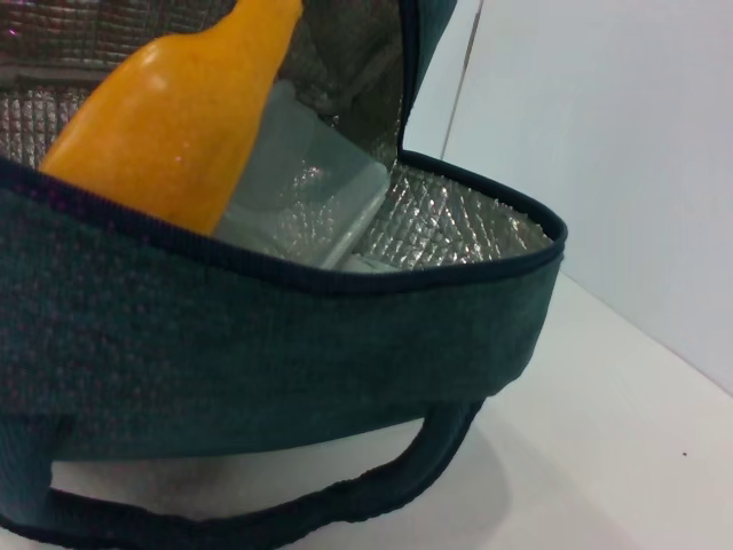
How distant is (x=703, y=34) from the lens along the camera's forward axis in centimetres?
40.6

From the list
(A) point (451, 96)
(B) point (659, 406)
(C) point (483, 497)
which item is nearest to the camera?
(C) point (483, 497)

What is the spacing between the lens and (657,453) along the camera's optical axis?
1.221 ft

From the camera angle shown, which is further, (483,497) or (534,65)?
(534,65)

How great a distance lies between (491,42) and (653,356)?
266 mm

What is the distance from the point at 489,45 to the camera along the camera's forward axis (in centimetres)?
54.6

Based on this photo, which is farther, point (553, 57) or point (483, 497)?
point (553, 57)

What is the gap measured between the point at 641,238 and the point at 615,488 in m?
0.185

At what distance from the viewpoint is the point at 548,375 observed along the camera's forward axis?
1.366 ft

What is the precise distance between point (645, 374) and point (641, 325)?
0.052 m

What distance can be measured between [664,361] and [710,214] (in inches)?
3.91

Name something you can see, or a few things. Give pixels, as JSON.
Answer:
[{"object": "loop handle", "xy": [343, 492]}, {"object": "lunch box", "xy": [308, 194]}, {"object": "banana", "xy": [172, 116]}]

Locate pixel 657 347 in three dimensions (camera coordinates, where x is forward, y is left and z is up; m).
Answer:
(0.467, -0.189, -0.047)

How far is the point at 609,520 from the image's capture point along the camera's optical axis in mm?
321

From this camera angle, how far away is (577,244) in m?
0.508

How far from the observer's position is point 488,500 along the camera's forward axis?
31.3cm

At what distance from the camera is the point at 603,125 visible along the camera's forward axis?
47.2cm

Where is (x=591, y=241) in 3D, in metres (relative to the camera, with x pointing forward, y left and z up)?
(0.497, -0.155, 0.026)
